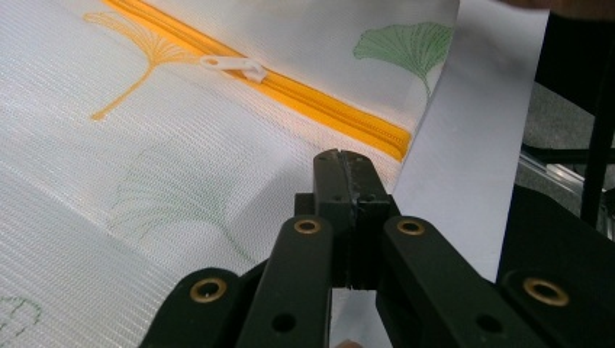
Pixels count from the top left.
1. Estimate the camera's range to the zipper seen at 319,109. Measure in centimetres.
12.3
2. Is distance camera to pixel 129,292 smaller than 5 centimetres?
no
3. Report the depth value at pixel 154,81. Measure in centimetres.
11.2
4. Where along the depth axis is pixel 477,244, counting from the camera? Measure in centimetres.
11.2
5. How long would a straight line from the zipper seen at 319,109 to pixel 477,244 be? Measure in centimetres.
7.6
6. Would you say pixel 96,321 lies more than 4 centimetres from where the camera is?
yes
